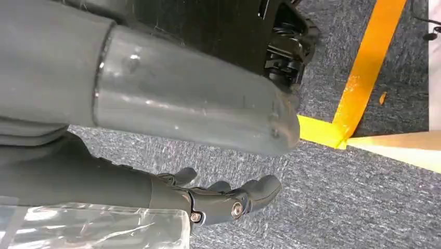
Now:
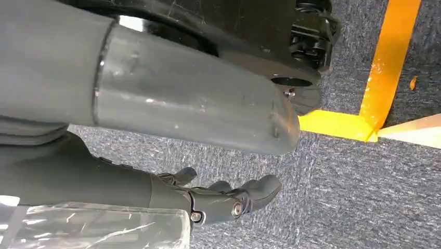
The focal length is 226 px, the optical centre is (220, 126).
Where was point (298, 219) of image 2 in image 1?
[267, 215]
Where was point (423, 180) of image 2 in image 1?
[380, 187]
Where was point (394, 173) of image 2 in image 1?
[357, 179]
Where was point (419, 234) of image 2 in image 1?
[371, 235]
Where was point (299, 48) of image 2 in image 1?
[275, 64]
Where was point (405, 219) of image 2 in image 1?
[361, 221]
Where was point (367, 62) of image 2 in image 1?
[345, 74]
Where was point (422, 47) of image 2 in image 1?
[393, 66]
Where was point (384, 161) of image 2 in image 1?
[349, 167]
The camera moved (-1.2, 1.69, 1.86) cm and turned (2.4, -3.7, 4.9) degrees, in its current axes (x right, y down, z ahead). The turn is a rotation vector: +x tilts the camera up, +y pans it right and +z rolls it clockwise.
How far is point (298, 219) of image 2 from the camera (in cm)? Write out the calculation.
In image 1: (267, 215)
Lens distortion: small
With the camera's turn undone = (267, 215) rotated by (-2.4, 3.7, -4.9) degrees = (292, 223)
Disparity in x = 292 - 298 = -6 px, too small to triangulate
Depth ≈ 61.4 cm
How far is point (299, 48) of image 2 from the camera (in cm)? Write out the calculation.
In image 1: (275, 64)
Lens distortion: small
With the camera's turn undone = (275, 64) rotated by (-2.4, 3.7, -4.9) degrees = (285, 68)
Disparity in y = 68 - 48 = 20 px
Pixels from centre = 68 - 126 = -58 px
Depth = (focal length * move down - pixels from centre * move ahead) / disparity = (226 * 1.69 - (-58) * 1.86) / 20 = (381.94 - (-107.88)) / 20 = 489.82 / 20 = 24.5 cm
